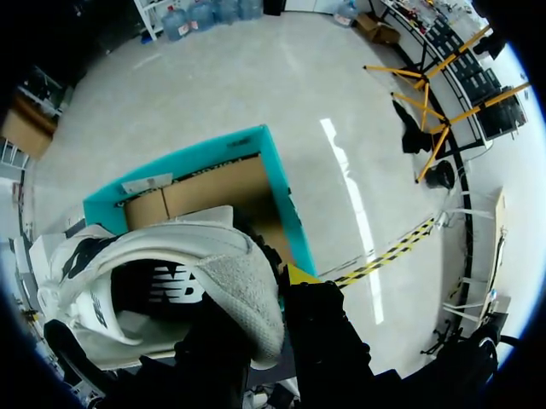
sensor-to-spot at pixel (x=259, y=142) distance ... 31.5 cm.
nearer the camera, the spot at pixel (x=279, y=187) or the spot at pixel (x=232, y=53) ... The spot at pixel (x=279, y=187).
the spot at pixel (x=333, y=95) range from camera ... 126.7 cm.
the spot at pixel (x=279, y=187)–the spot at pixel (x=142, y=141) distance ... 136.3 cm.
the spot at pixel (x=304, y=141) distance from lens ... 120.7 cm.
